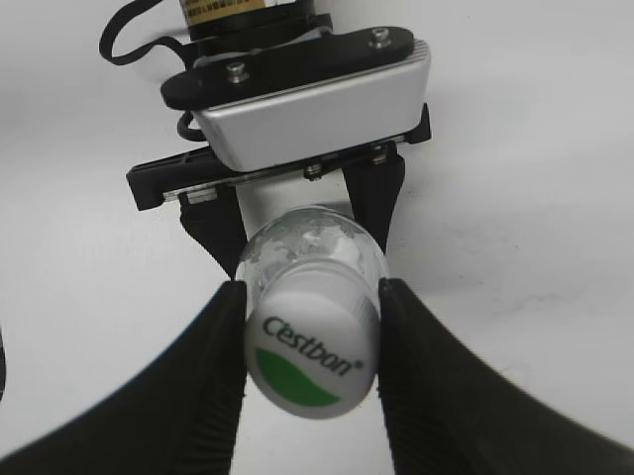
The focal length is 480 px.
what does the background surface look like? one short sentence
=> it's a plain, pale grey-white surface.
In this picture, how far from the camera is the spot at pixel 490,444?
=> 6.0 cm, roughly.
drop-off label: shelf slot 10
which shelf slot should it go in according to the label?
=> shelf slot 10
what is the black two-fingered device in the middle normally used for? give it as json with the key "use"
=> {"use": "gripping and holding objects"}
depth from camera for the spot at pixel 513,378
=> Close to 28.4 cm.
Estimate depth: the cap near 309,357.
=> Maybe 10.0 cm.
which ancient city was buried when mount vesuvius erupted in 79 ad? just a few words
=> pompeii, in roman italy
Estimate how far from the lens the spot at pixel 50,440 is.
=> 6.3 cm from the camera.
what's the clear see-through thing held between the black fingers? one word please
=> bottle
